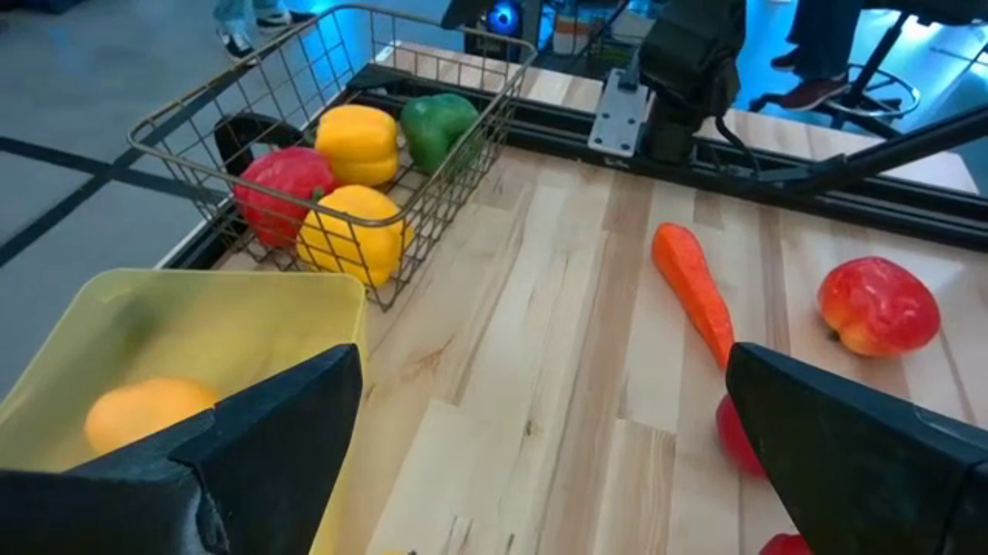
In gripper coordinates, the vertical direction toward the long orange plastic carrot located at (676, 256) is down.
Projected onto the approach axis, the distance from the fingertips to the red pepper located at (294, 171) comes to 0.323m.
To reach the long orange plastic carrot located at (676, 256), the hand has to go right.
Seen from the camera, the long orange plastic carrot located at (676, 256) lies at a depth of 0.432m.
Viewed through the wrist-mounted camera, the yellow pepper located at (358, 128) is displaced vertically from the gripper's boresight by 0.032m up.
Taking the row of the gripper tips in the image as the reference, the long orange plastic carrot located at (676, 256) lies above it.
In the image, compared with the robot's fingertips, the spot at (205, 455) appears lower.
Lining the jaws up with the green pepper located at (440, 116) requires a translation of 0.068m left and 0.042m up.
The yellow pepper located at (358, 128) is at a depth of 0.462m.
